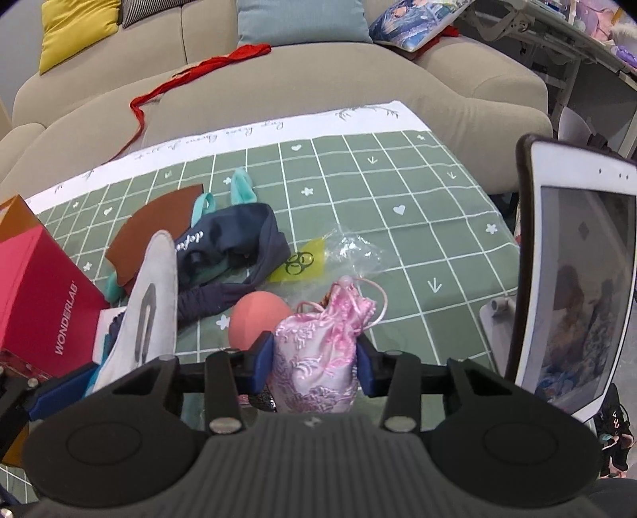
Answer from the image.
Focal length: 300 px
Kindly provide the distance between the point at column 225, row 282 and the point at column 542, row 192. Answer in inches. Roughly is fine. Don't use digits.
ten inches
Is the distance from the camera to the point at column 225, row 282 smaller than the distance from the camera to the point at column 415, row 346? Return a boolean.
false
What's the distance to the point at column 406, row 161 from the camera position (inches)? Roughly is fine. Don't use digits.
fourteen inches
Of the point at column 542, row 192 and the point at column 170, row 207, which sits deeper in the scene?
the point at column 170, row 207
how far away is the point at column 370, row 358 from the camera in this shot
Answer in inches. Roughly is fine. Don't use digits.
four inches
